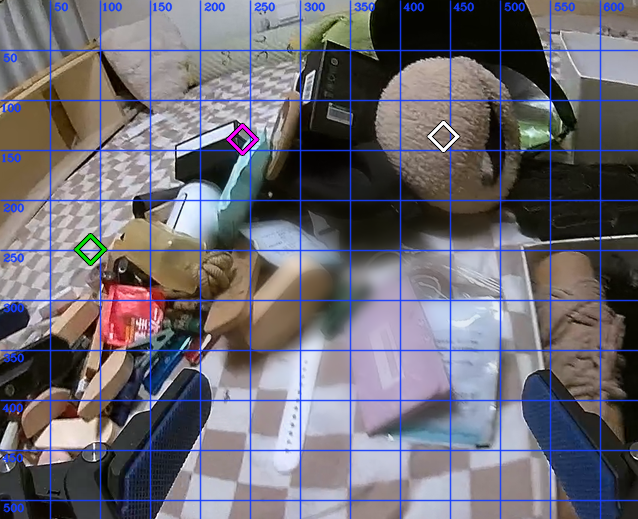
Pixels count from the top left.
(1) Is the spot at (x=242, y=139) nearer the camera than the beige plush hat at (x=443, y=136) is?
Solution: no
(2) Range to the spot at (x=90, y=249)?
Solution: 533 mm
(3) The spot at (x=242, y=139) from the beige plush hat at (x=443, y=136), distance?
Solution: 244 mm
